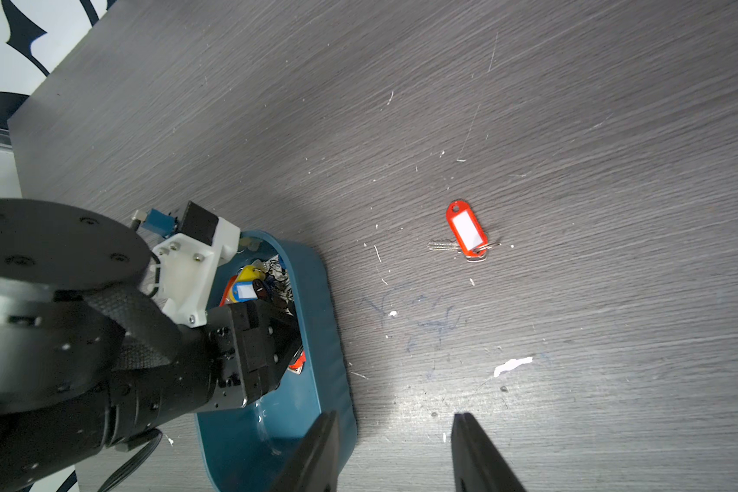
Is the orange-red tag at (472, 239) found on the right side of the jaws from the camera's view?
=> Yes
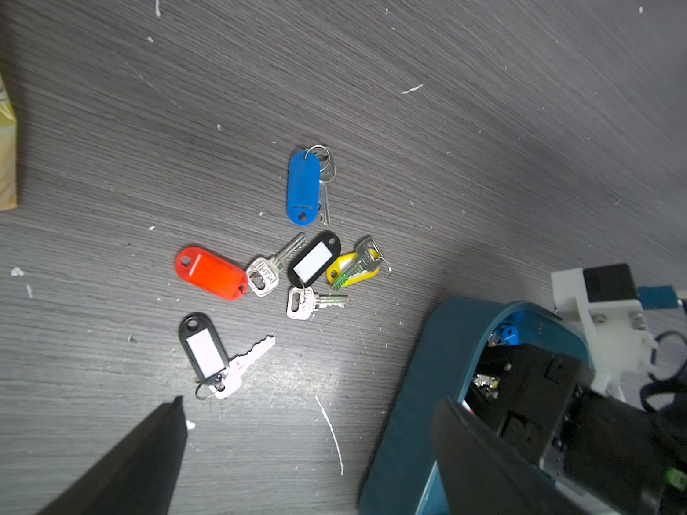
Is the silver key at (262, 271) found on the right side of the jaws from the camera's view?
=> No
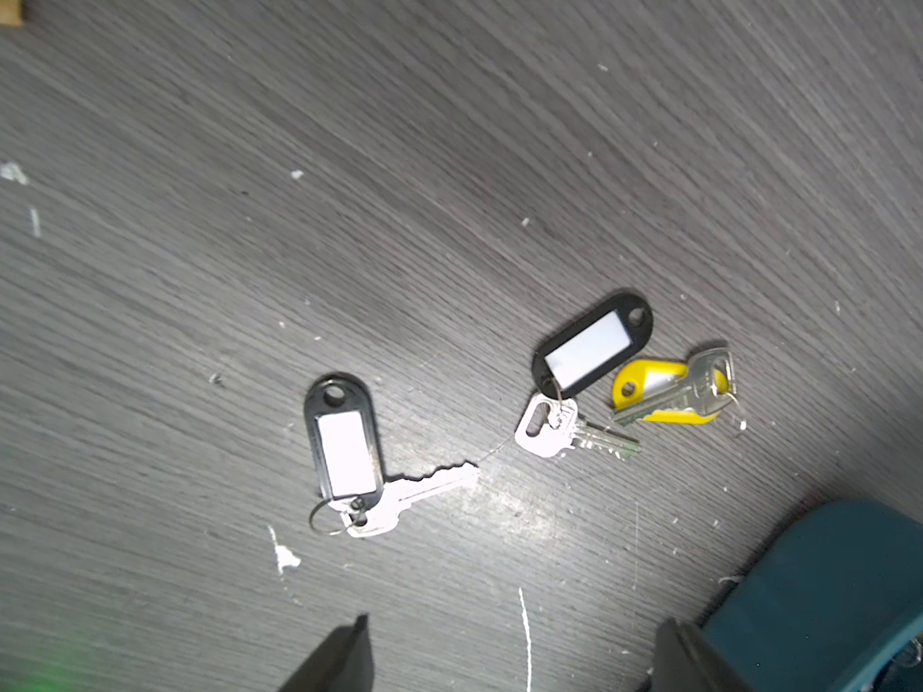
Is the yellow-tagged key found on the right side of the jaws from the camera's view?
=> Yes
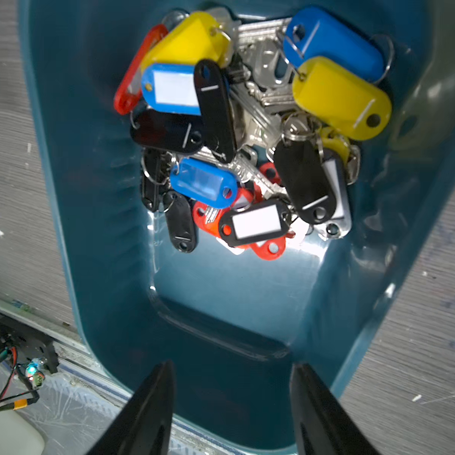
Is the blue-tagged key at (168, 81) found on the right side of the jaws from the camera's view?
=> No
